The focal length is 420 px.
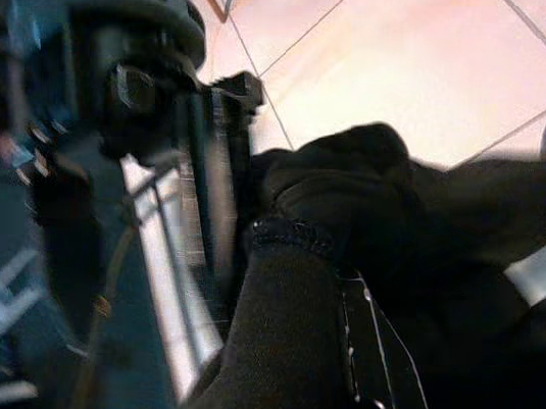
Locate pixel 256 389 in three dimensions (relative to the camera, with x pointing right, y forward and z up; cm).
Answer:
(-0.3, 6.6, -3.0)

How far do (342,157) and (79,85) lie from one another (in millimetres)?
89

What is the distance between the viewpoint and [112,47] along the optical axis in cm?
13.8

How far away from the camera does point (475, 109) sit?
823mm

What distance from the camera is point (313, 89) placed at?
103.8cm

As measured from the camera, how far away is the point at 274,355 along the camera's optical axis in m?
0.069

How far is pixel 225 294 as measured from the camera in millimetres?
109

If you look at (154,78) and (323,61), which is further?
(323,61)

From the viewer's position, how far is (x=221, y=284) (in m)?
0.109

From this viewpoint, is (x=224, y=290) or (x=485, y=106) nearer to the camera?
(x=224, y=290)

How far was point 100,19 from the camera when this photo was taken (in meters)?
0.138

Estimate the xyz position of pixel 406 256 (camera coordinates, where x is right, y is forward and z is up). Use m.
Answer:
(0.045, 0.136, -0.017)

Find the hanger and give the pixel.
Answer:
(373, 352)

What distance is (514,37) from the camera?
80.9 cm

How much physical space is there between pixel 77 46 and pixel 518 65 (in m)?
0.885

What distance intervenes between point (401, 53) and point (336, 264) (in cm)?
94.6

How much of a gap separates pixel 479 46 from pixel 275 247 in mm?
925
